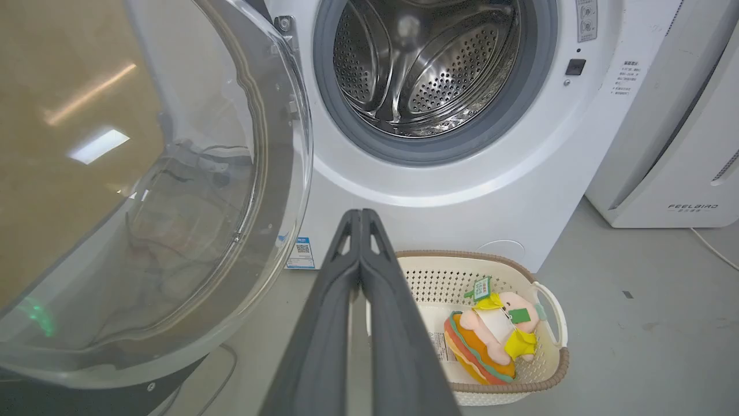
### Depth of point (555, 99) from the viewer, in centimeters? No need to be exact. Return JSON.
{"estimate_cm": 42}

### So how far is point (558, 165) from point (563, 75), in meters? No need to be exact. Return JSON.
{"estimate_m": 0.14}

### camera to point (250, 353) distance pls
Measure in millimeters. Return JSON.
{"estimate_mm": 562}

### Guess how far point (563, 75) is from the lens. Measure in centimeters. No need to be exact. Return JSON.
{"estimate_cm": 40}

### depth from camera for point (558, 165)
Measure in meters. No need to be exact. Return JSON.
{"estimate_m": 0.47}

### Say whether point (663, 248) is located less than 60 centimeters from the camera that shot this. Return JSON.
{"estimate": false}

